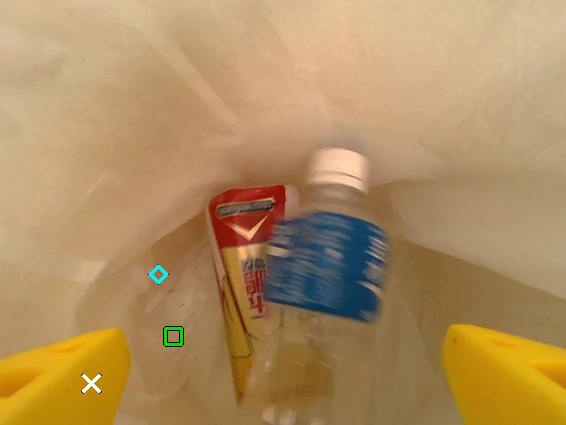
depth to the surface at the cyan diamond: 28.4 cm
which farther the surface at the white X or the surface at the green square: the surface at the green square
